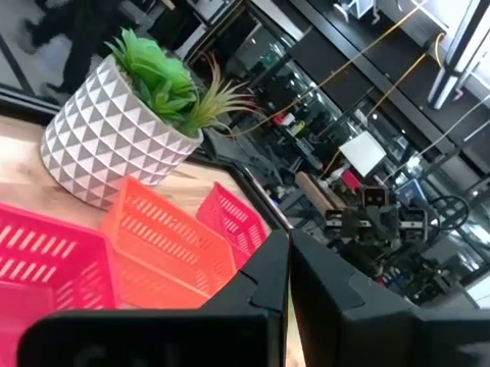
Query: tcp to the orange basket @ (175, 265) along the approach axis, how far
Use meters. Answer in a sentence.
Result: The axial distance from the jaws to the orange basket @ (175, 265) is 0.243m.
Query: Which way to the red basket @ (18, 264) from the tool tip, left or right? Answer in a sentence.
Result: The side of the gripper that the red basket @ (18, 264) is on is the left.
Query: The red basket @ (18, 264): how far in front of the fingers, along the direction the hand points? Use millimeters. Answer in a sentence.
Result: Projected onto the approach axis, the distance from the fingertips to the red basket @ (18, 264) comes to 96mm.
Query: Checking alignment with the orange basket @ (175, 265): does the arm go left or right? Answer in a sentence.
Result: With the gripper as reference, the orange basket @ (175, 265) sits to the left.
